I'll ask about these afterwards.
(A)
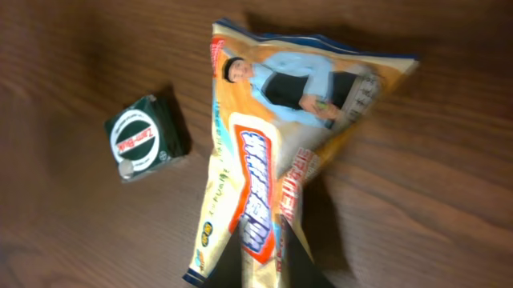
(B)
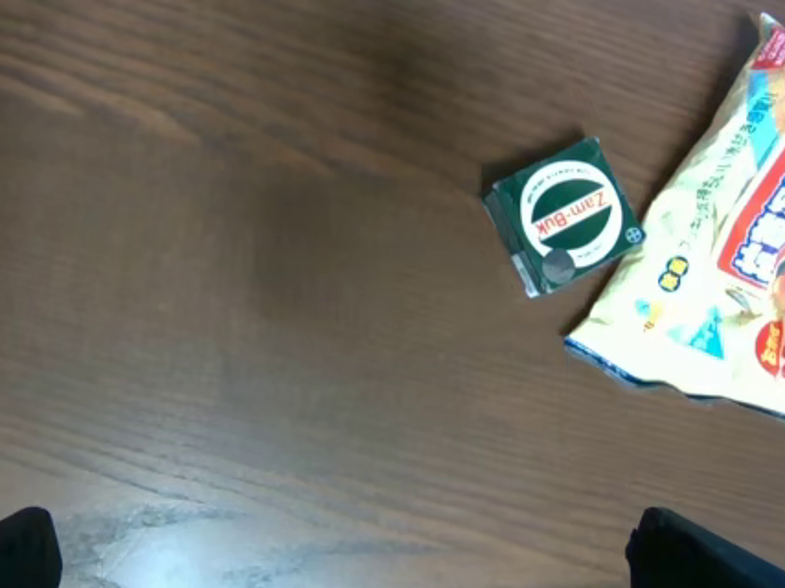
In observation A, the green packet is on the left.
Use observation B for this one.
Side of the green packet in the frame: right.
